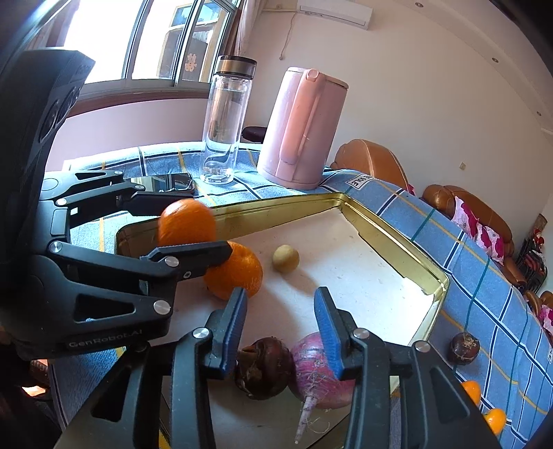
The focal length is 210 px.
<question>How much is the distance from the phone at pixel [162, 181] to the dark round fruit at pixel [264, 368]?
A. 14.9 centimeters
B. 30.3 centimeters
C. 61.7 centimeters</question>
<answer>B</answer>
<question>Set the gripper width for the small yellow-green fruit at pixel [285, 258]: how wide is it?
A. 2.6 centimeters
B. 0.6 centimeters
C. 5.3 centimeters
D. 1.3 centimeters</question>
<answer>A</answer>
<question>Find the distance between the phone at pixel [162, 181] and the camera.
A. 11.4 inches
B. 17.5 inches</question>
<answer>A</answer>
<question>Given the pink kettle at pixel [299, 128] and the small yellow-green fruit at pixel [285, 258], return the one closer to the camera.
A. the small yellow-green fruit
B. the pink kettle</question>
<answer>A</answer>
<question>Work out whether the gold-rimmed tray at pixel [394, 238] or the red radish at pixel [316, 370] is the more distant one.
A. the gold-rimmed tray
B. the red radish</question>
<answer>A</answer>
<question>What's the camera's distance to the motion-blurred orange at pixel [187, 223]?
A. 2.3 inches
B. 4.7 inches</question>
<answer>B</answer>
